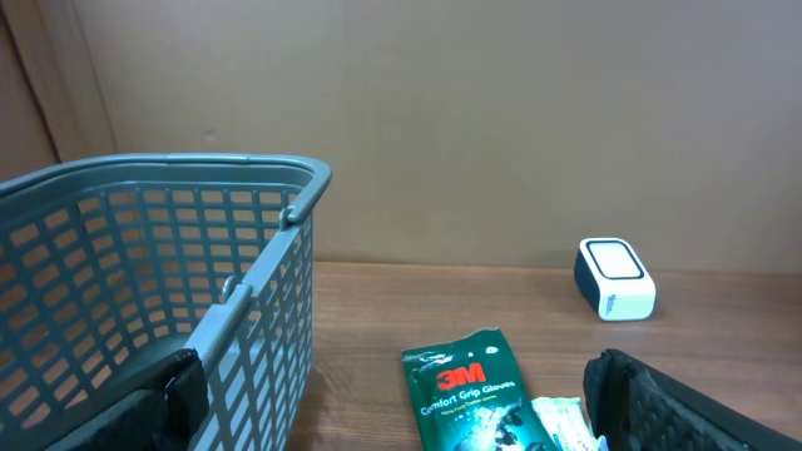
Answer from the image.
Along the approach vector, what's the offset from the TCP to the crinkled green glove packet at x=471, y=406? Approx. 24.3 centimeters.
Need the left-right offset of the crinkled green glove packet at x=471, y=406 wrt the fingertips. It comes to 7.7 centimeters right.
